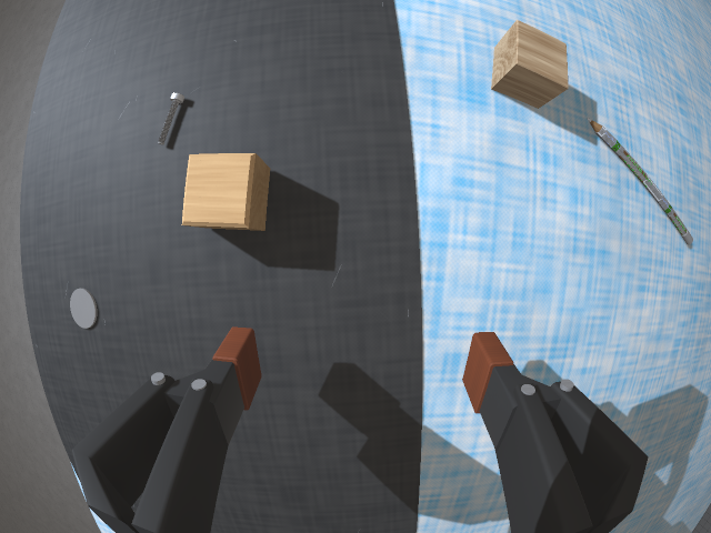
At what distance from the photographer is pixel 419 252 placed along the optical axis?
0.151 meters

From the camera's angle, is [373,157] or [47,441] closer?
[373,157]

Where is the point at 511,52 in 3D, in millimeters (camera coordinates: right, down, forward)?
(77, -105, 122)

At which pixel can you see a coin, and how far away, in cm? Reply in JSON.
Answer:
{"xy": [83, 308], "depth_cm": 14.3}

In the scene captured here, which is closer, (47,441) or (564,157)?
(564,157)

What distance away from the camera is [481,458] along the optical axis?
6.35 inches

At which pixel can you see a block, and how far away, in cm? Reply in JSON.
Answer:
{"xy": [226, 191], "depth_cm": 11.6}

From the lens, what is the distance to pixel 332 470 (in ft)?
0.515

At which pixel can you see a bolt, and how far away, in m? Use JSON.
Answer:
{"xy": [170, 116], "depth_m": 0.136}

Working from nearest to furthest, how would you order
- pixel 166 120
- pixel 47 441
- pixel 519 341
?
pixel 166 120 → pixel 519 341 → pixel 47 441

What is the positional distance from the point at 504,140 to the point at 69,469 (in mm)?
2019

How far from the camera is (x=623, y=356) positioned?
6.36 inches

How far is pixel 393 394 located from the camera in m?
0.155

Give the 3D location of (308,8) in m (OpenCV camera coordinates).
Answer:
(-0.026, -0.144, 0.139)

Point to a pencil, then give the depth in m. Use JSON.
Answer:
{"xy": [641, 178], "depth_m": 0.149}

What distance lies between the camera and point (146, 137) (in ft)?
0.463

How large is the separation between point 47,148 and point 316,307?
0.214 meters

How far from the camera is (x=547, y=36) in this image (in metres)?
0.115

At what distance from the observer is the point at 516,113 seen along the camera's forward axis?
14.9 centimetres

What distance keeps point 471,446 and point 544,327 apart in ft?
0.266

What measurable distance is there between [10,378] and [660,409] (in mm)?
2183
